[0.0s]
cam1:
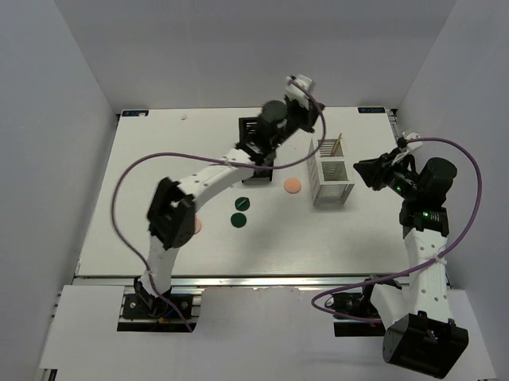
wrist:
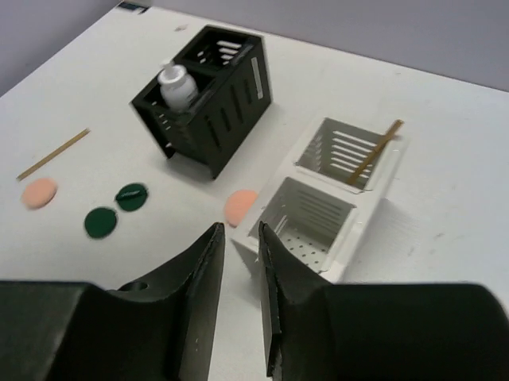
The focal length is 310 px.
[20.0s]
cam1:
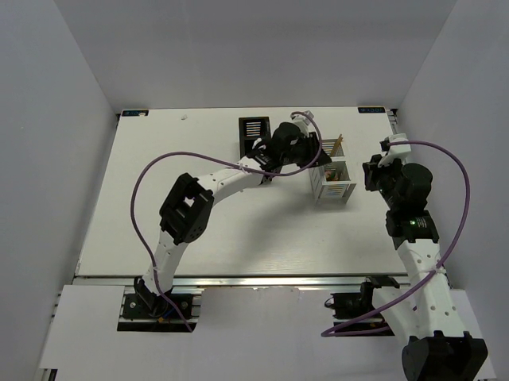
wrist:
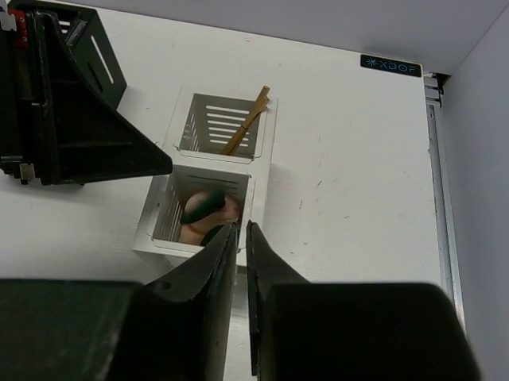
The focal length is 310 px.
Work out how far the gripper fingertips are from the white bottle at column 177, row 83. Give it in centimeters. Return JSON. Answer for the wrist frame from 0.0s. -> {"answer_cm": 31.4}
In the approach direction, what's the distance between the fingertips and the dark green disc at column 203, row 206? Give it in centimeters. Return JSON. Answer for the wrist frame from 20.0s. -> {"answer_cm": 11.2}
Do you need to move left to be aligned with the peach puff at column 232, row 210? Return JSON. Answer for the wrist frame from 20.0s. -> {"answer": true}
